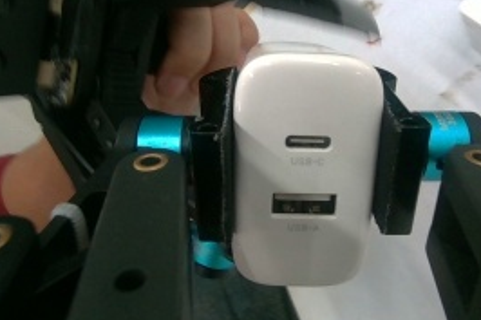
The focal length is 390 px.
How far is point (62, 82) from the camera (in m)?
0.144
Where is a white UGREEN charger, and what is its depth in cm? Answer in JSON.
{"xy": [308, 98], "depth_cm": 9.0}
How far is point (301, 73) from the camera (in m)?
0.089
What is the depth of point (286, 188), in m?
0.094
